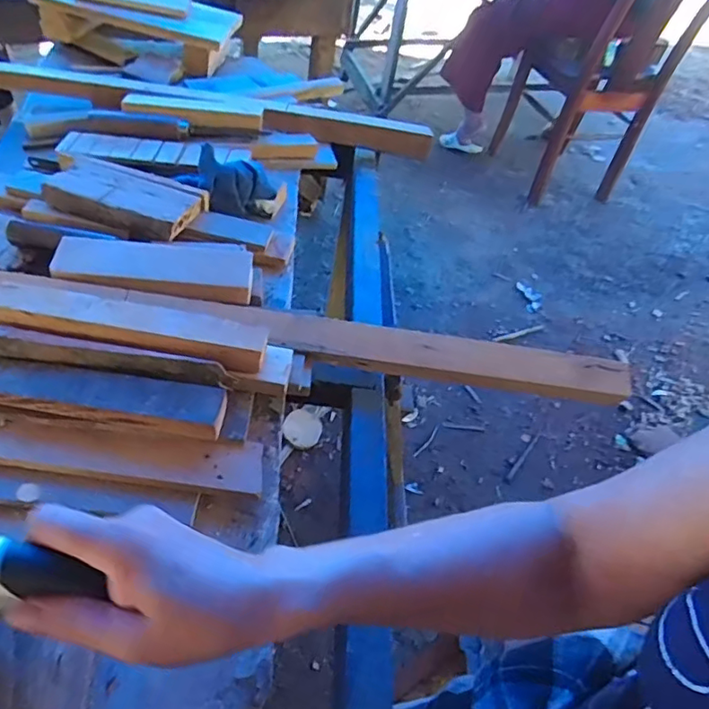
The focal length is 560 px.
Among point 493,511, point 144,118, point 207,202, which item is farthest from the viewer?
point 144,118

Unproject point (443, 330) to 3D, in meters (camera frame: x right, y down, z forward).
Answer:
(0.253, -0.065, 1.639)

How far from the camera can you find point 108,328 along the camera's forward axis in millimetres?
453

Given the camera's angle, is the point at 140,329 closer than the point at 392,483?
Yes

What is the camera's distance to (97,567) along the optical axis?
9.94 inches

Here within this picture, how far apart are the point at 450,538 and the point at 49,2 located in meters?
1.048

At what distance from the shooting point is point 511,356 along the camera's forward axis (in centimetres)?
56.1

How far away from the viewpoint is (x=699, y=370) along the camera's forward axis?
5.386ft

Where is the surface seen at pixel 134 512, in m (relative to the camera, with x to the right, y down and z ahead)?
(-0.113, 0.081, 0.273)

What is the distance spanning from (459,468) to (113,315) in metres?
1.008

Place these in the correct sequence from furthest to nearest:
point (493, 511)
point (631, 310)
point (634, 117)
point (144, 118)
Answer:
point (634, 117), point (631, 310), point (144, 118), point (493, 511)

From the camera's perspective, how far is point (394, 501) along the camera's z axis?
122.1cm

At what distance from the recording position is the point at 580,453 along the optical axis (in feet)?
4.573

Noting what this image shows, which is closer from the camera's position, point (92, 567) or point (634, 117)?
point (92, 567)

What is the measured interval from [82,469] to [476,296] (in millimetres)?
1473

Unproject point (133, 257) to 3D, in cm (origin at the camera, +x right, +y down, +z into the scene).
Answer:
(-22.4, -9.8, 54.9)

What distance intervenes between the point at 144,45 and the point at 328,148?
439mm

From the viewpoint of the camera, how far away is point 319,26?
1545 mm

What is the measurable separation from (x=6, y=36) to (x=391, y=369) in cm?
133.9

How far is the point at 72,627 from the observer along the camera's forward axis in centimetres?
24.6

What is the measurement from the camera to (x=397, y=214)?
2010mm

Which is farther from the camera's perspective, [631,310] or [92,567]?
[631,310]

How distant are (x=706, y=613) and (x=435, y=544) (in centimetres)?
13.0
